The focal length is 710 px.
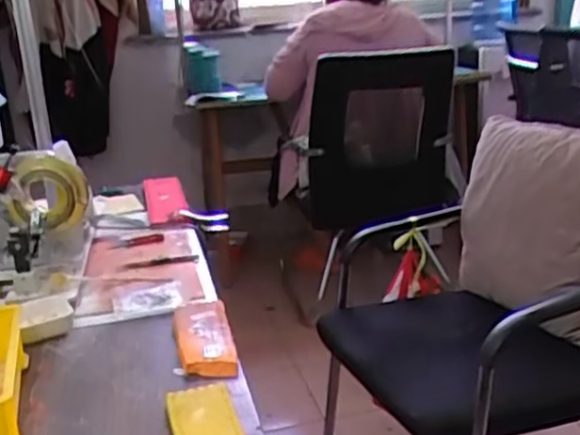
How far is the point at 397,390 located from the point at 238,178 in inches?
52.06

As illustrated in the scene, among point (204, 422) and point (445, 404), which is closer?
point (204, 422)

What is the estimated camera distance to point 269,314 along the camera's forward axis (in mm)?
2369

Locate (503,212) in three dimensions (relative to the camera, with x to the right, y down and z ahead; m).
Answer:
(0.437, -0.011, 1.464)

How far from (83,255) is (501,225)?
85.3cm

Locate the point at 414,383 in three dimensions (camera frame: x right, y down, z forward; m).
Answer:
(0.211, 0.282, 1.206)

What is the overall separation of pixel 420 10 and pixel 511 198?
40.50 inches

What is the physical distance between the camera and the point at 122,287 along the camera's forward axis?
1012mm

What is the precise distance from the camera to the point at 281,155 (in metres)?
2.041

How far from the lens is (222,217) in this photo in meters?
1.298

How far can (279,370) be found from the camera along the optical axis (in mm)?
2100

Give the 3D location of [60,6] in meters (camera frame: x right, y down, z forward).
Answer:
(-0.622, -0.573, 1.896)

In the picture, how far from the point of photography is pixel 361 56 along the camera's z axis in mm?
1571

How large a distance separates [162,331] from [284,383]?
1182 mm

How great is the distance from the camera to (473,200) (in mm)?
1532

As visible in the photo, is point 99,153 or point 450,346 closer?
point 450,346

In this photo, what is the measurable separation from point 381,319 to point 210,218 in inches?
15.60

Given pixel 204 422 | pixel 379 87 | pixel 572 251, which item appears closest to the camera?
pixel 204 422

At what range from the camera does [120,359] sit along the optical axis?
0.841 meters

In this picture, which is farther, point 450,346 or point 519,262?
point 519,262

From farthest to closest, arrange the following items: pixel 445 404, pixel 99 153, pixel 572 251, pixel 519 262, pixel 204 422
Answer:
pixel 99 153
pixel 519 262
pixel 572 251
pixel 445 404
pixel 204 422

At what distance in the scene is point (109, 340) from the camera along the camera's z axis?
0.896 metres

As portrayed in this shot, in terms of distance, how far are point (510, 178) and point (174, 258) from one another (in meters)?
0.719
